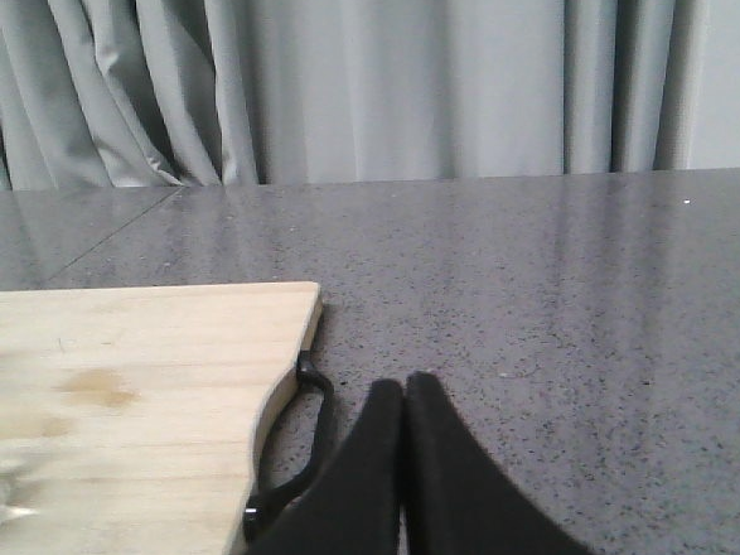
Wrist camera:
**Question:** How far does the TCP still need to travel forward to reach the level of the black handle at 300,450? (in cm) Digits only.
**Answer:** 12.0

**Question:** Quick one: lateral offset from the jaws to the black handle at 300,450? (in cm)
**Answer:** 4.5 left

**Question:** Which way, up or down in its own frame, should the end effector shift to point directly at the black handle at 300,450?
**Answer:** down

